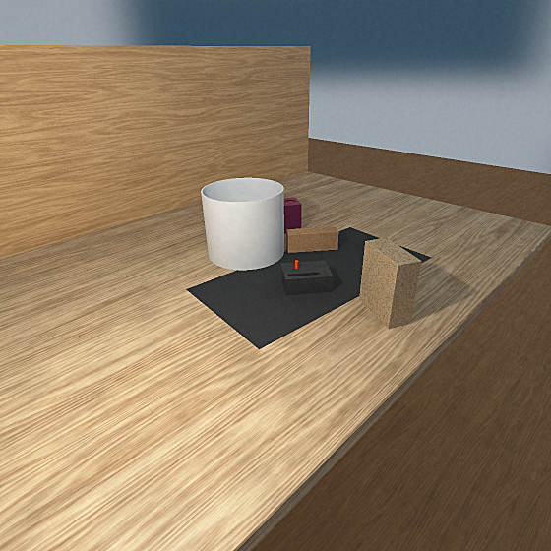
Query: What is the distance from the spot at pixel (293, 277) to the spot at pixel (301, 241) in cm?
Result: 19
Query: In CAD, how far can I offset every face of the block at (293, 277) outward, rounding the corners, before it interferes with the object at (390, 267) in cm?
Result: 6
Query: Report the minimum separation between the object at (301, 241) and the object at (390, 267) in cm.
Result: 21
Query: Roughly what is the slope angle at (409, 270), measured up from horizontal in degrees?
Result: 90
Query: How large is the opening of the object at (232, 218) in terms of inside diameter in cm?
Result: 17
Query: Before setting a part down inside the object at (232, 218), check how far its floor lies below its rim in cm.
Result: 14
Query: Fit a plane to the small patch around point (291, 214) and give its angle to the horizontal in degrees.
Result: 90
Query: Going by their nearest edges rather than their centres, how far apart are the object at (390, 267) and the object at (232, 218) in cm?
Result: 22
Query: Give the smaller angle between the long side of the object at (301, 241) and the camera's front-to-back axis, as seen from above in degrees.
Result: 84
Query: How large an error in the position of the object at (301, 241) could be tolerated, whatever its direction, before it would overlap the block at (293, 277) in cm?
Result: 12
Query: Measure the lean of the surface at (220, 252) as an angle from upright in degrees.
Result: 1
